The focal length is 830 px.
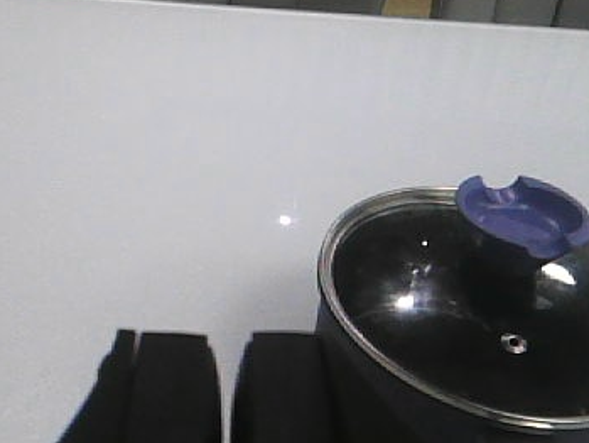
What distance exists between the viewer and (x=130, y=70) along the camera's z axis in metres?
0.74

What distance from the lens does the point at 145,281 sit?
20.48 inches

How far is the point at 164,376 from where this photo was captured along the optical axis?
0.335 ft

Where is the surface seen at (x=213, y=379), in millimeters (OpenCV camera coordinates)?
(-10, 19, 103)

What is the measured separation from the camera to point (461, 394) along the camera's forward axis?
0.35m

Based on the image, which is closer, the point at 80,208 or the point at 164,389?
the point at 164,389

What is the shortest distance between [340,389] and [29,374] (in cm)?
38.2

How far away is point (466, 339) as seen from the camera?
37.6 cm

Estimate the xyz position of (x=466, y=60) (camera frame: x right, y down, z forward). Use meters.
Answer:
(0.172, -0.162, 0.851)

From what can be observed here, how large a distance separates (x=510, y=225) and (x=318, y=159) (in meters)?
0.29

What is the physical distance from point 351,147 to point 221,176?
12.0 centimetres

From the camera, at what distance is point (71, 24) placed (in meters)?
0.80

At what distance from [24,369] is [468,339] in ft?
0.78

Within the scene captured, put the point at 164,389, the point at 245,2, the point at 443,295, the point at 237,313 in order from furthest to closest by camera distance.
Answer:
the point at 245,2
the point at 237,313
the point at 443,295
the point at 164,389

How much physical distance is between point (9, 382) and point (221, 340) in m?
0.12

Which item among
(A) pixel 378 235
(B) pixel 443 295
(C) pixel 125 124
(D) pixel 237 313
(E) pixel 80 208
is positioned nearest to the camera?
(B) pixel 443 295

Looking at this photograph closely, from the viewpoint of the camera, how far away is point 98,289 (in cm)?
50.7

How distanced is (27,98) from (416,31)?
422 millimetres

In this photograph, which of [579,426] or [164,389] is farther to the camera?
[579,426]

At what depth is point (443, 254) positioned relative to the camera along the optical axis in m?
0.42

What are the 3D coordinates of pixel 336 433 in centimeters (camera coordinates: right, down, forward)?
(0.5, 2.4, 9.4)

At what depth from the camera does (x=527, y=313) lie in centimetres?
38.6

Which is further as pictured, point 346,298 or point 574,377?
point 346,298
